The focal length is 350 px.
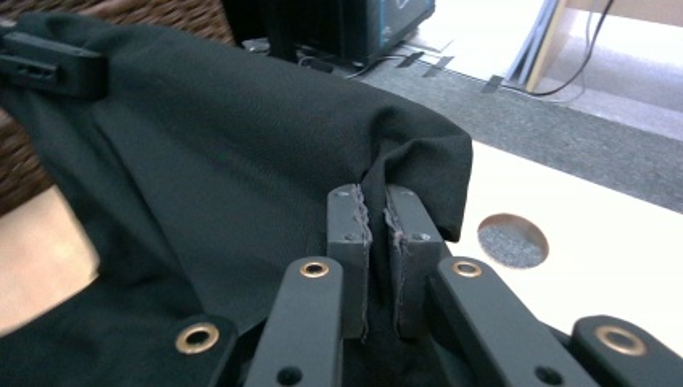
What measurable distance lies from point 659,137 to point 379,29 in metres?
1.07

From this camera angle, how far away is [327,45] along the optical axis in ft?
4.72

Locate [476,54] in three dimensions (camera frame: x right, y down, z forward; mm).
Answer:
(614, -632, 1584)

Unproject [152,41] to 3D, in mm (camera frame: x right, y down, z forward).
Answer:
(-91, -73, 167)

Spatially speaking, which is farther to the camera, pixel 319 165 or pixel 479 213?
pixel 479 213

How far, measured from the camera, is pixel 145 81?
0.16 meters

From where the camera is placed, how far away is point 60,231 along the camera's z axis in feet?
1.00

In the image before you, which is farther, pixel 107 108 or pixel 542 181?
pixel 542 181

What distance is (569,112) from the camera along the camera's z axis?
131.1 centimetres

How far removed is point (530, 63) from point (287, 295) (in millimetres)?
1585

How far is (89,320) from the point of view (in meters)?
0.23

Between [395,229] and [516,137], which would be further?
[516,137]

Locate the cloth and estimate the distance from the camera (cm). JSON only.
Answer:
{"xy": [210, 162], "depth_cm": 15.3}

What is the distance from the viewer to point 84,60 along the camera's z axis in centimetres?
17.0

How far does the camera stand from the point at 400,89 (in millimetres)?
1497

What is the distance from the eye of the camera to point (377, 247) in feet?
0.31

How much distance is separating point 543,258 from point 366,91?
199 millimetres

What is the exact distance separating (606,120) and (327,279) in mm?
1571
